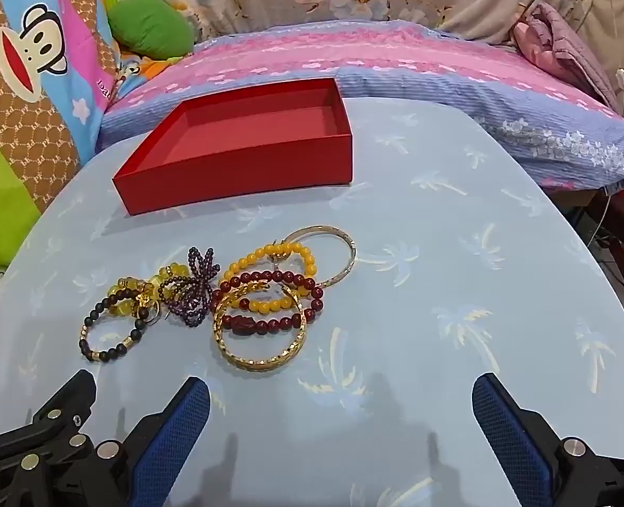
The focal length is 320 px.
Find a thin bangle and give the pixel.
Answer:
[326,260]

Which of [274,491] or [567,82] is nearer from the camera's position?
[274,491]

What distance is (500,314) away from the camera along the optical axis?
188 mm

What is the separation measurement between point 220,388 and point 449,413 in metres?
0.130

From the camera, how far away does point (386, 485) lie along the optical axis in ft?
0.413

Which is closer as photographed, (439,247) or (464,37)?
(439,247)

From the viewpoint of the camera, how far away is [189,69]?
71.6 centimetres

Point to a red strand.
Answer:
(282, 304)

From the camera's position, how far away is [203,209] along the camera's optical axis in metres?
0.302

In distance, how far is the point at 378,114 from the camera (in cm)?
43.5

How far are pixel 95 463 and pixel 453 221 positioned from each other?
0.908 ft

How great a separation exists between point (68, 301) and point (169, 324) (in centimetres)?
13.1

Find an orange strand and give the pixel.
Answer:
(268, 257)

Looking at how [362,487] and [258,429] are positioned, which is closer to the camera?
[362,487]

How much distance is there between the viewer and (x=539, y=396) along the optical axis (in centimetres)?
14.3

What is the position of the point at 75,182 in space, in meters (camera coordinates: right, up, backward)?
(-0.392, 0.128, -0.427)

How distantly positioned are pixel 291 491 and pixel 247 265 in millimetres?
157

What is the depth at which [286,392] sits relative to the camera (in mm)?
170

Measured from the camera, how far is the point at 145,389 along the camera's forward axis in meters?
0.176

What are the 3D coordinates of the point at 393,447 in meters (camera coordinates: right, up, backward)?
(0.040, -0.097, -0.140)

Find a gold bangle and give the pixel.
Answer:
(261, 331)
